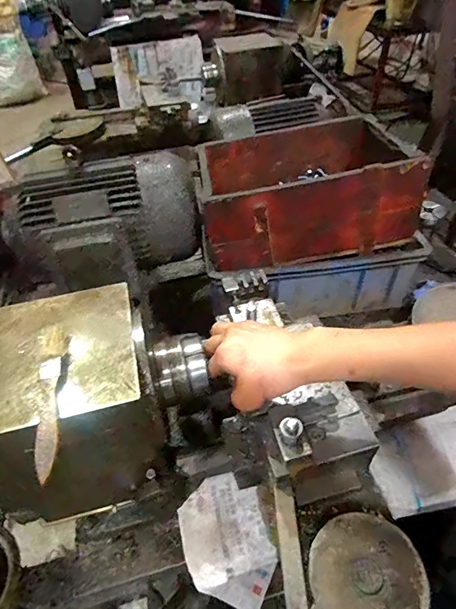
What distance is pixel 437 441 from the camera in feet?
1.856

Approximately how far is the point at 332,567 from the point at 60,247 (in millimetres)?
517

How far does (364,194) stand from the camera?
0.616 m

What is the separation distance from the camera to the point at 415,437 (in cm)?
56.6

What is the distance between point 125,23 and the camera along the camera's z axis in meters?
2.269

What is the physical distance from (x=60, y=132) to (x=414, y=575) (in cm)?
124.8

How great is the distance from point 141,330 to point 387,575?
31.4 cm

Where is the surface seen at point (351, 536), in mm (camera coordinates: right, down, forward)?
(115, 215, 368)

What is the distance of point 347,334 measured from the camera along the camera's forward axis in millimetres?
363

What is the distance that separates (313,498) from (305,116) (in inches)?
33.95

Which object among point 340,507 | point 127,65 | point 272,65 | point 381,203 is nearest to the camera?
point 340,507

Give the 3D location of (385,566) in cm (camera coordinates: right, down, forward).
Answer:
(14.0, 23.2, 35.2)

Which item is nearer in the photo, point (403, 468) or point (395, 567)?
point (395, 567)

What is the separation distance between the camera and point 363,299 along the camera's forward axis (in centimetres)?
78.8

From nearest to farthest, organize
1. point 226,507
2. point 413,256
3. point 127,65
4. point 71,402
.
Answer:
point 71,402, point 226,507, point 413,256, point 127,65

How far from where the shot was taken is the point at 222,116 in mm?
948

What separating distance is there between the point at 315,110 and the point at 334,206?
0.456 m

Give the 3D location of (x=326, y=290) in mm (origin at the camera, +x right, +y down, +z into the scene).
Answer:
(180, -25, 730)

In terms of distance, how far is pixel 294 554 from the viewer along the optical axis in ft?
1.180

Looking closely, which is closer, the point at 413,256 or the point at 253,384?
the point at 253,384

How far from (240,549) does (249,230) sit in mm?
455

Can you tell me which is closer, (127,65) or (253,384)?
(253,384)

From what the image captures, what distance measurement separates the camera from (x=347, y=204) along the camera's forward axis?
63.4cm
